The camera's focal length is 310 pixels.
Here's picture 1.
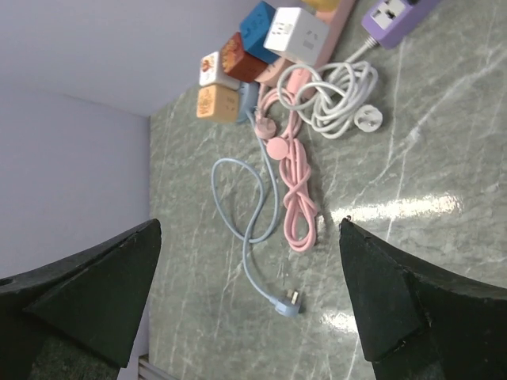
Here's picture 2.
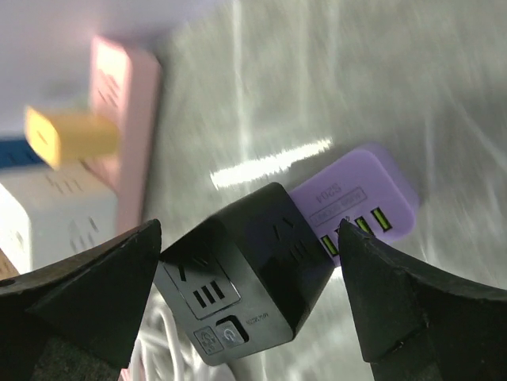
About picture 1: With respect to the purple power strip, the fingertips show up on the left side of the frame.
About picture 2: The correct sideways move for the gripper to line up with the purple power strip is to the right.
